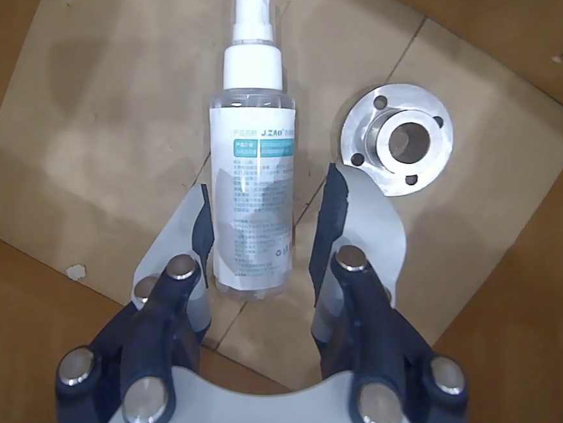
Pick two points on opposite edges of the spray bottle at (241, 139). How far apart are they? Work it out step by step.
Physical span: about 3.6 cm
Edge pixels: (211, 139), (294, 139)
Span in pixels = 294 - 211 = 83 px
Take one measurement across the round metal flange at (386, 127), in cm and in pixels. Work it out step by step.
Physical span: about 5.6 cm
Edge pixels: (356, 104), (442, 170)
Span in pixels = sqrt((442 - 356)^2 + (170 - 104)^2) = 108 px
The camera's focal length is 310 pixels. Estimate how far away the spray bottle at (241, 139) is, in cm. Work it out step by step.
Depth = focal length * physical span / span in pixels = 310 * 3.6 / 83 = 13.4 cm
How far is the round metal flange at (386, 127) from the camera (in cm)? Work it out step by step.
Depth = focal length * physical span / span in pixels = 310 * 5.6 / 108 = 16.1 cm
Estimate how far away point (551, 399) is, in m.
0.112
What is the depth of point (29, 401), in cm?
11.6
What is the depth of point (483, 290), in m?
0.171
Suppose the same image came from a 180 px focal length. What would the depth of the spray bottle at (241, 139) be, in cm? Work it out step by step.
Depth = focal length * physical span / span in pixels = 180 * 3.6 / 83 = 7.8 cm
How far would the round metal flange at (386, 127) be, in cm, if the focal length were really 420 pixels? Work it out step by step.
Depth = focal length * physical span / span in pixels = 420 * 5.6 / 108 = 21.8 cm
